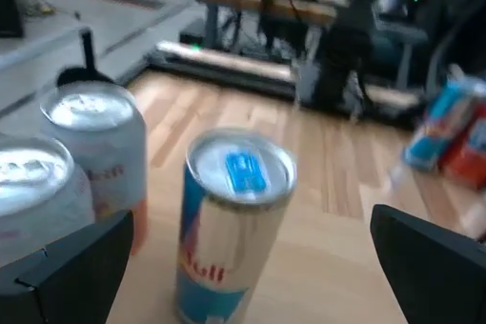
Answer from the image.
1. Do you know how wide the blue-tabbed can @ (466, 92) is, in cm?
about 5.0 centimetres
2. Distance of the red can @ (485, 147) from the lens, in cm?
about 42.0 centimetres
